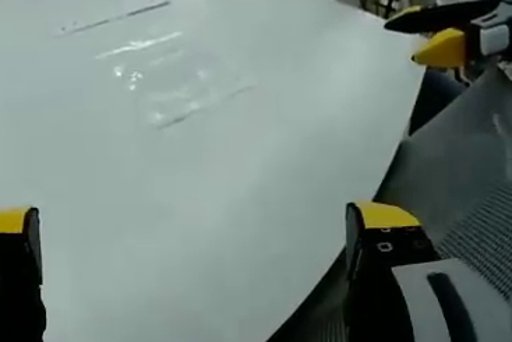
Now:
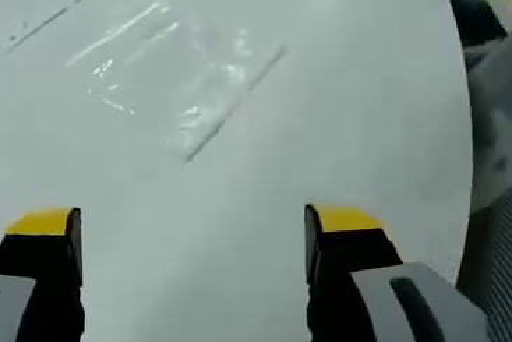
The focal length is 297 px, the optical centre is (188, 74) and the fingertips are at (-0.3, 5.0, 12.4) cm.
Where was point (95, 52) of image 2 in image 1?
[121, 55]
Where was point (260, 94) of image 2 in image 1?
[227, 109]
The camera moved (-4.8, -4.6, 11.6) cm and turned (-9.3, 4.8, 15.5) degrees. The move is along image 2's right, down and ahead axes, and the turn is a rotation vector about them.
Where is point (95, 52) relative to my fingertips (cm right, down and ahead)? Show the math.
In image 1: (121, 55)
Lens distortion: small
Corrected for the turn = (121, 55) rotated by (9.3, -4.8, -15.5) degrees = (84, 28)
Disparity in y = 28 − 52 = -24 px
Pixels from centre = 28 − 74 = -46 px
Depth = (focal length × move down − pixels from centre × move ahead) / disparity = (297 × (-4.6) − (-46) × 11.6) / (-24) = (-1366.2 − (-533.6)) / (-24) = -832.6 / (-24) = 34.7 cm
Right of the camera ≈ -11.3 cm
Down from the camera ≈ -2.7 cm
Offset = (right, down, depth) − fingertips = (-11.3, -2.7, 34.7) − (-0.3, 5.0, 12.4) = (-11.0, -7.7, 22.3) cm
Is that point where the fingertips would close? no
